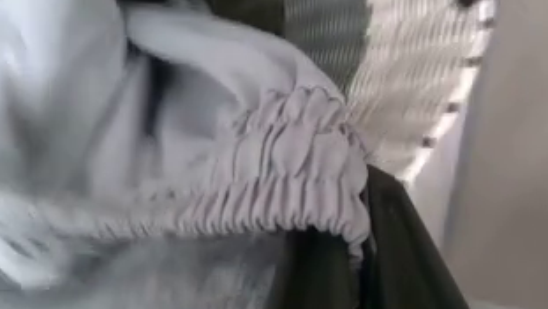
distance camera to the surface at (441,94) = 0.42 meters
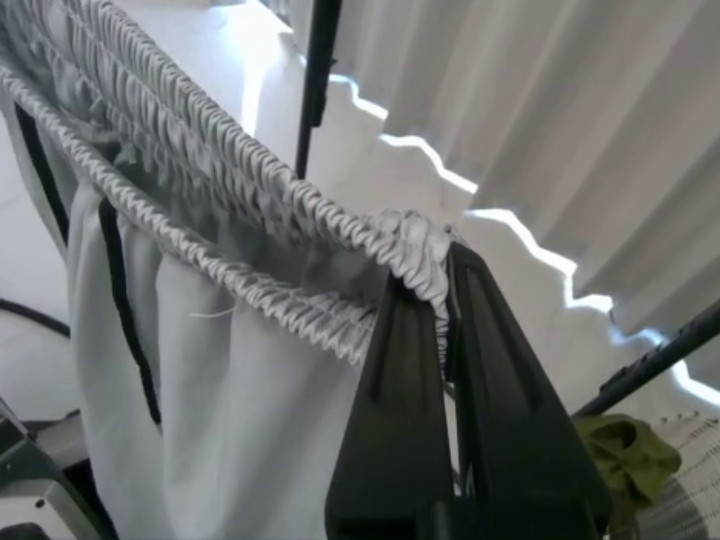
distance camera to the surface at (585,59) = 1.21 meters
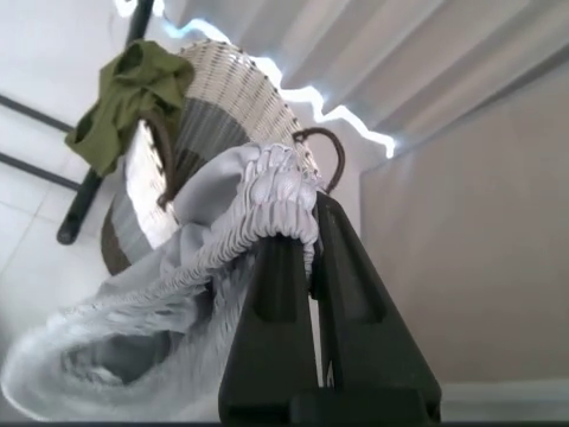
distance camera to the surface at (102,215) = 0.94 meters
